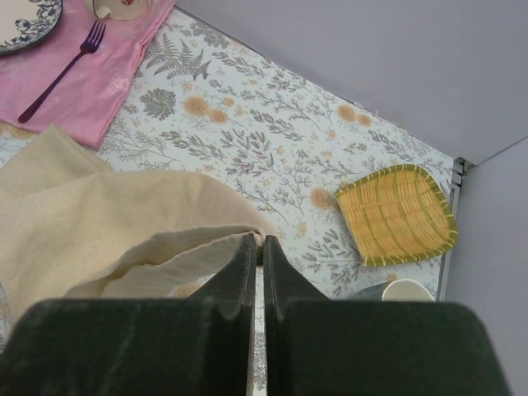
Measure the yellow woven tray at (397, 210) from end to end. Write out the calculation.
True size ≈ 16.2 cm
Opposite edges: (380, 170), (416, 261)
Apparent size = √((416 - 380)² + (261 - 170)²) = 98 px
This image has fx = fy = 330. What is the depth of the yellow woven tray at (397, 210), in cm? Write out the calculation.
Distance = focal length · true size / apparent size = 330 · 16.2 / 98 = 54.6 cm
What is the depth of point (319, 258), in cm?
50.4
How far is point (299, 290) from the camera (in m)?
0.083
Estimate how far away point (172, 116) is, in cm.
52.6
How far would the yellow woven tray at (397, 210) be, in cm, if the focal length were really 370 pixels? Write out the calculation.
Distance = focal length · true size / apparent size = 370 · 16.2 / 98 = 61.2 cm
